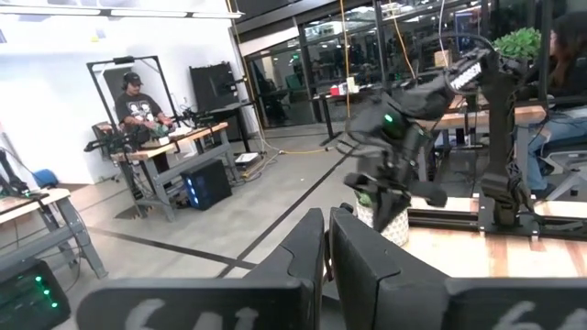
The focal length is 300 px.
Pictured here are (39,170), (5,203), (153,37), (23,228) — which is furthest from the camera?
(153,37)

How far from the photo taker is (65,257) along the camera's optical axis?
2670 mm

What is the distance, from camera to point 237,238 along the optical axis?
2.625m

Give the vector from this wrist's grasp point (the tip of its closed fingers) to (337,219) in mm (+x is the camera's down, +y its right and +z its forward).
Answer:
(-3, 3, -17)

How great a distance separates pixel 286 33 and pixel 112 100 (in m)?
2.796

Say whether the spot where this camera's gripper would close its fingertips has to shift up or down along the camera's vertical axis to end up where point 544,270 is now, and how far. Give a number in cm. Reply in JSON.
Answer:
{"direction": "down", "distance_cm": 19.6}

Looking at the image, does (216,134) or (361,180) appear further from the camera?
(216,134)

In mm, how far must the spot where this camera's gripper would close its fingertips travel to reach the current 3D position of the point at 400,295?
61

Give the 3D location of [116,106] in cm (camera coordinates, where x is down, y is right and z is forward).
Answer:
(-69.0, -203.5, 332.2)

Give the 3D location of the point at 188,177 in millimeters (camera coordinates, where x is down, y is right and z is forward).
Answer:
(102, -1172, 3216)

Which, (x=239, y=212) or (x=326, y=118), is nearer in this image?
(x=239, y=212)

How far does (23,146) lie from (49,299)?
252.4 cm

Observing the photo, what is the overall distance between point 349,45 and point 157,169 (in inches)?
131.51

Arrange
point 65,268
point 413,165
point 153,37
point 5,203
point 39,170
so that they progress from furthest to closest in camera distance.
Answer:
point 153,37 > point 39,170 > point 65,268 > point 5,203 > point 413,165

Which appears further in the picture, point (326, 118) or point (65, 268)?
point (326, 118)

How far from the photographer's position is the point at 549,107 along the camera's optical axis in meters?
1.824

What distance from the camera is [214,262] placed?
2.346 m

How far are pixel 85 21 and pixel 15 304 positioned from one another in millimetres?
3606

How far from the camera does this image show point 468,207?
87.1cm

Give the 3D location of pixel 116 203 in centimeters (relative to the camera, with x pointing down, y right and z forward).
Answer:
(50.4, -259.2, 423.4)

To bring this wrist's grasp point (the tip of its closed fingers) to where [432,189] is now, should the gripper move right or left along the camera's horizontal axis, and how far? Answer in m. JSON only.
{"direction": "right", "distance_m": 0.198}

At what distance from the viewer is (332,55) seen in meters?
4.777

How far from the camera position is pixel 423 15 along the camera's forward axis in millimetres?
3867

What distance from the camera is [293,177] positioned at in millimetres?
3762

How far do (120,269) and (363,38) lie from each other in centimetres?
431.3

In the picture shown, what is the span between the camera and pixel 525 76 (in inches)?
22.85

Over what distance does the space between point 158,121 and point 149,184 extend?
745 millimetres
